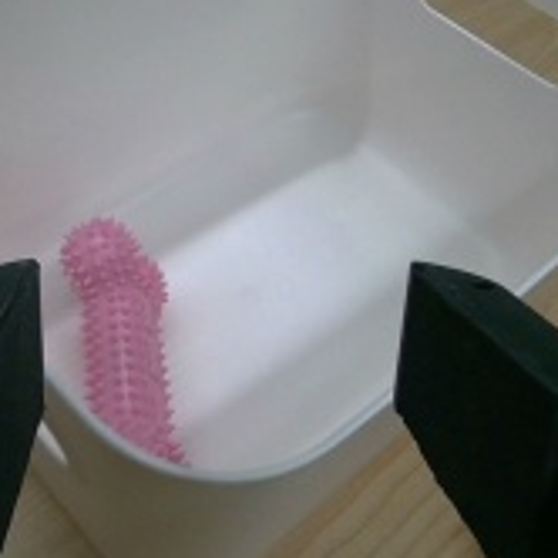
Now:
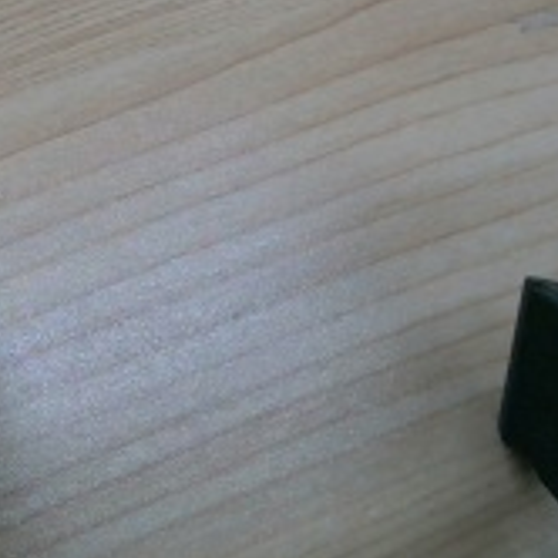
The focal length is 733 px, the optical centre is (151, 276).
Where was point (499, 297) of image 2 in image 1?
out of view
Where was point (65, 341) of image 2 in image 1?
out of view
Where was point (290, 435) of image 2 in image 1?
out of view
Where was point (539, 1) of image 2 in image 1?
out of view
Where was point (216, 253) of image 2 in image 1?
out of view
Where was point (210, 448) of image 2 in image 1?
out of view
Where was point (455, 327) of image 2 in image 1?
out of view
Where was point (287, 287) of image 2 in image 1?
out of view
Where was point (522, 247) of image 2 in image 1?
out of view
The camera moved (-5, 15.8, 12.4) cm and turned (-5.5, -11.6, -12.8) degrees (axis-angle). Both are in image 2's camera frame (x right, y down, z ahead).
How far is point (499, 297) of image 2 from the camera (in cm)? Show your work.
Same point in image 1: out of view, so can't triangulate
Depth by eye ~ 11.3 cm
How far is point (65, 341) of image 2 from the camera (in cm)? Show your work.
Same point in image 1: out of view, so can't triangulate
Depth by eye ~ 10.9 cm
